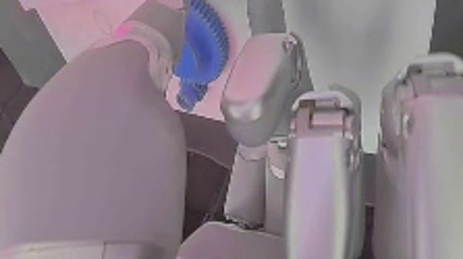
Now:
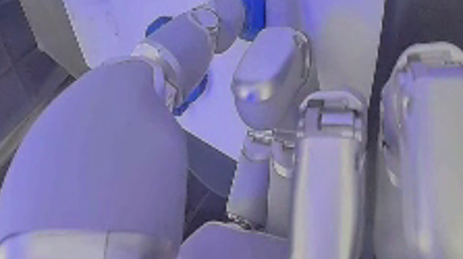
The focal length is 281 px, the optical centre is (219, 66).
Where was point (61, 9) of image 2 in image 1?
[40, 27]
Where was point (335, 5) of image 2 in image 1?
out of view
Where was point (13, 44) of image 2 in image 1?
out of view
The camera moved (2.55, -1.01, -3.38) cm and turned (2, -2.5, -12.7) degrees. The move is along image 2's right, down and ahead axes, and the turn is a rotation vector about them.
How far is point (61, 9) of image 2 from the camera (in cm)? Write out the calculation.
Match in image 1: (40, 27)
Lens distortion: too large to triangulate
Depth ≈ 39.6 cm
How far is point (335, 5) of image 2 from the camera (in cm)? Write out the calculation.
Match in image 1: out of view, so can't triangulate
Depth ≈ 12.3 cm
